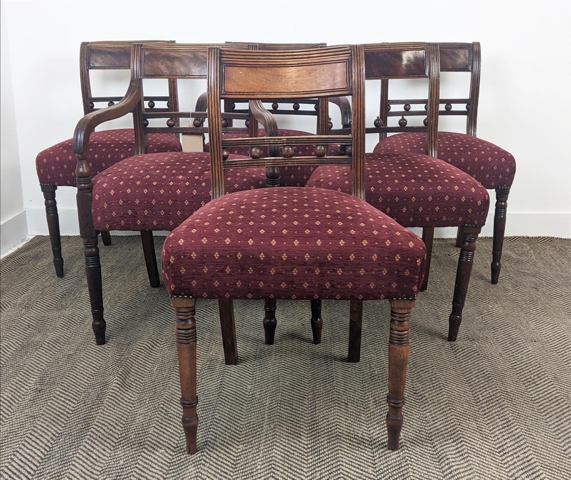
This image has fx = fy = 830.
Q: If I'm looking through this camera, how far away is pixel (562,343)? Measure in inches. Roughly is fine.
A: 87 in
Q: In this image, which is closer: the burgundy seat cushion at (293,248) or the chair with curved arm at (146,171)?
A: the burgundy seat cushion
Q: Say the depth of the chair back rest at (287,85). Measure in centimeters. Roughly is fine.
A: 187 cm
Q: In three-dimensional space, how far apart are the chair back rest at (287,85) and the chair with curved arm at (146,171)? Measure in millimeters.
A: 457 mm
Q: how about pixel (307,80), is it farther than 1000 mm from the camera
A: yes
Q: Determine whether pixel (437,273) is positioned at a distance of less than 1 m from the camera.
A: no
